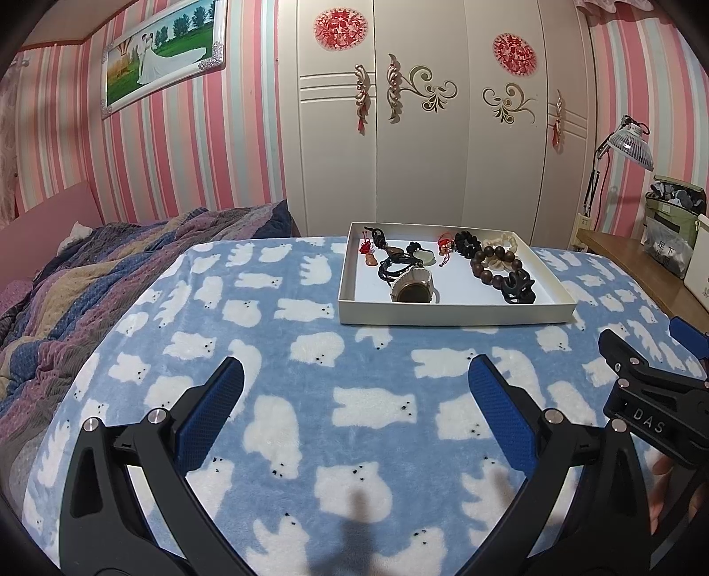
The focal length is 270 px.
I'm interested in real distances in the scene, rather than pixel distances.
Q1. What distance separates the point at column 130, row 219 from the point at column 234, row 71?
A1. 61.8in.

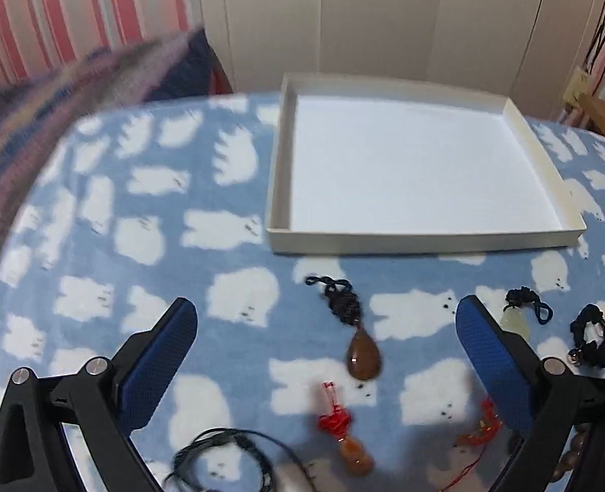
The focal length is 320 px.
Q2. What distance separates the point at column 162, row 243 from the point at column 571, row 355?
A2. 15.5in.

